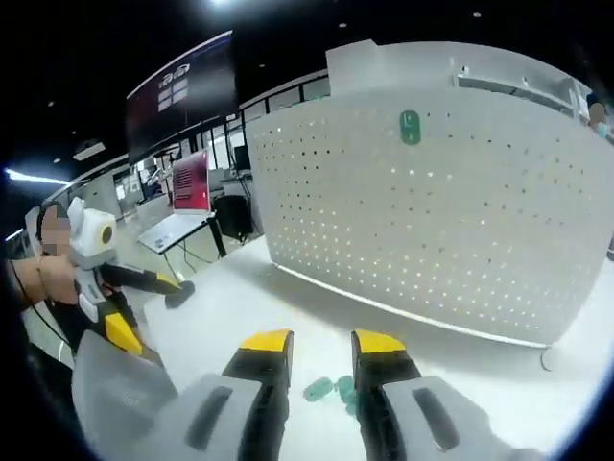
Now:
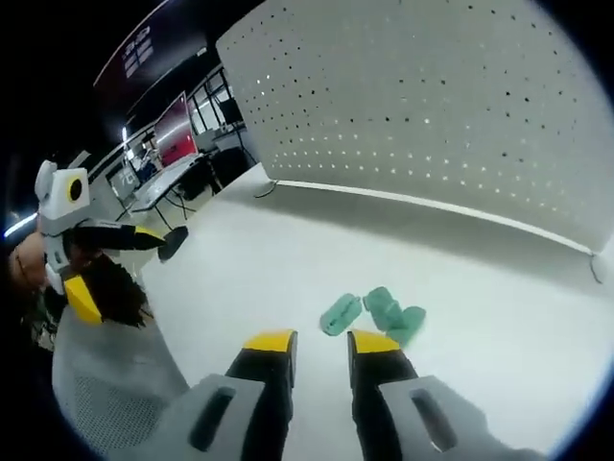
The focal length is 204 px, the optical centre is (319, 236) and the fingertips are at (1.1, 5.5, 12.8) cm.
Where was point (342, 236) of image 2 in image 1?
[325, 332]
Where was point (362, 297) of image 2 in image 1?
[334, 382]
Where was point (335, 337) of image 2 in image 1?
[313, 404]
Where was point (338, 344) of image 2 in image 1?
[314, 409]
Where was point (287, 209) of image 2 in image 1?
[282, 295]
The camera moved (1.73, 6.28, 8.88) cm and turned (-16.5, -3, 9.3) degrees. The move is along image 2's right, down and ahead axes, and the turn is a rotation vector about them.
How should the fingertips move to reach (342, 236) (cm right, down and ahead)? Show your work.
In image 1: (325, 332)
Lens distortion: too large to triangulate
Depth by eye ≈ 27.2 cm
Right of the camera = (x - centre x) * depth / focal length = (342 - 319) * 27.2 / 204 = 3.1 cm
Down from the camera = (y - centre y) * depth / focal length = (236 - 236) * 27.2 / 204 = 0.0 cm
From the fingertips = (right, down, depth) - fingertips = (3.1, 0.0, 27.2) - (1.1, 5.5, 12.8) = (2.0, -5.5, 14.4) cm
Between the fingers? no
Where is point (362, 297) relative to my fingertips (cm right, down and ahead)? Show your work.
In image 1: (334, 382)
Lens distortion: too large to triangulate
Depth by eye ≈ 19.9 cm
Right of the camera ≈ 4.4 cm
Down from the camera ≈ 6.3 cm
From the fingertips = (right, down, depth) - fingertips = (4.4, 6.3, 19.9) - (1.1, 5.5, 12.8) = (3.3, 0.8, 7.1) cm
Between the fingers? no
